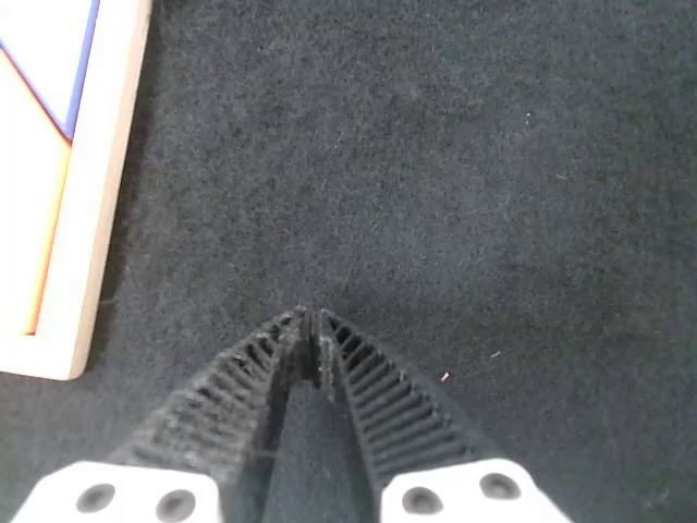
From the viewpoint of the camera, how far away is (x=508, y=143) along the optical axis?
14.4 centimetres

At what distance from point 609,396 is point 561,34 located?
105 mm

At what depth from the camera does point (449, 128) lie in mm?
145

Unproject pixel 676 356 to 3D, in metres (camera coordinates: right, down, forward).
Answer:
(0.094, 0.029, 0.140)

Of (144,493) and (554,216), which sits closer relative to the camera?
(144,493)

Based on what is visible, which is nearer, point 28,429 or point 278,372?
point 278,372

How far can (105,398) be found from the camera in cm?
14.1

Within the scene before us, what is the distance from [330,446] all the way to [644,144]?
12.5 centimetres

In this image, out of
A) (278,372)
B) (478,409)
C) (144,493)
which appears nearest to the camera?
(144,493)

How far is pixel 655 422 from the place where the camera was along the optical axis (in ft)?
0.456

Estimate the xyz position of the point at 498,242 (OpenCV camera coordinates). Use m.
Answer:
(0.045, -0.003, 0.143)

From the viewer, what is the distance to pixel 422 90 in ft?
0.479

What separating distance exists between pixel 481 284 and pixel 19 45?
0.491ft

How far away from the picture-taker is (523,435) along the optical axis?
0.139 meters

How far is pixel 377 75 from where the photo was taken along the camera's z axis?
0.146m

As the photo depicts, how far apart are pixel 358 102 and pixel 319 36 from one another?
0.023 meters

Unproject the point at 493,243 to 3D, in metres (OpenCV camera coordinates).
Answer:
(0.044, -0.003, 0.143)

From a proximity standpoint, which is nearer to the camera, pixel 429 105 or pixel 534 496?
pixel 534 496

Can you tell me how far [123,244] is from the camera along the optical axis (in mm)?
144

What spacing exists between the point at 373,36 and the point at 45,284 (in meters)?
0.118

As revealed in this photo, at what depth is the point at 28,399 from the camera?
0.465 feet

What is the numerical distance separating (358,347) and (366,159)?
0.193 ft

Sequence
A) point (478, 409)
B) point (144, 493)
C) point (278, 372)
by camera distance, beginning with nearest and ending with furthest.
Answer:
point (144, 493)
point (278, 372)
point (478, 409)
